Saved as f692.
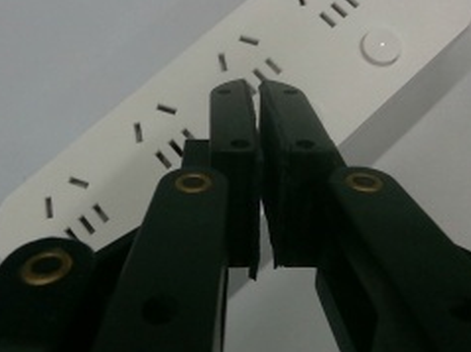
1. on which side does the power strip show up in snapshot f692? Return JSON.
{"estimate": "right"}
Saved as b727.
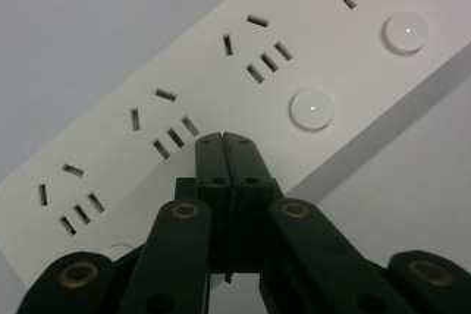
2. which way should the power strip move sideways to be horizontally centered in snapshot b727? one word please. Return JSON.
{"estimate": "right"}
